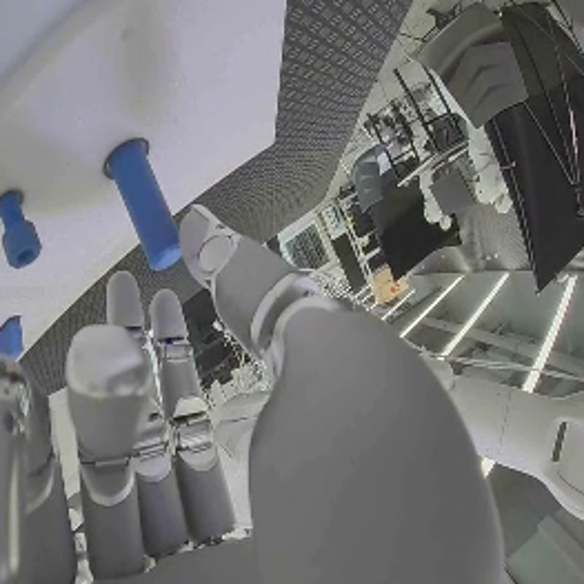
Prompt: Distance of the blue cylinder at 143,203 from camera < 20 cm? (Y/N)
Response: Y

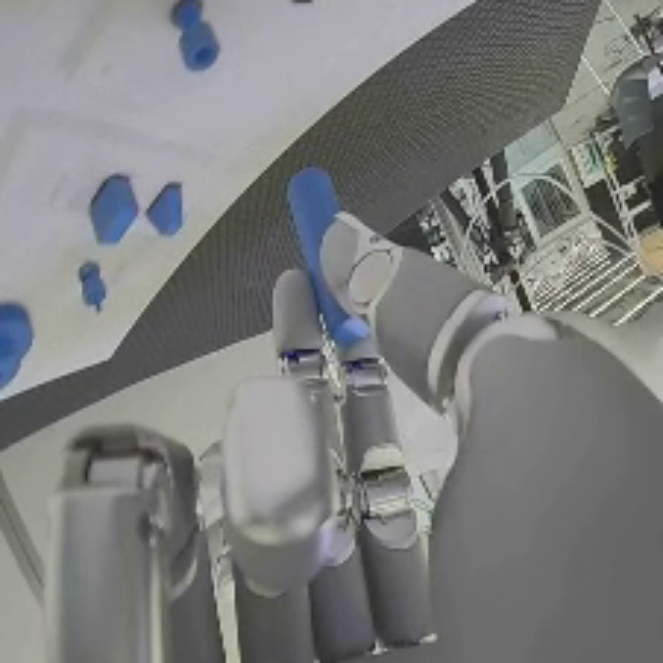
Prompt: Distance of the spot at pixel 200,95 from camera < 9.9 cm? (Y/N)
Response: N

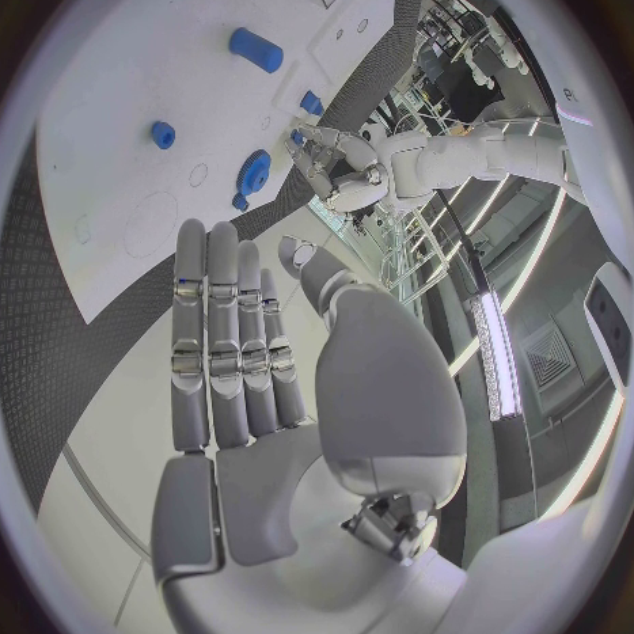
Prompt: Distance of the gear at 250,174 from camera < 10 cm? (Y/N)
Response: N

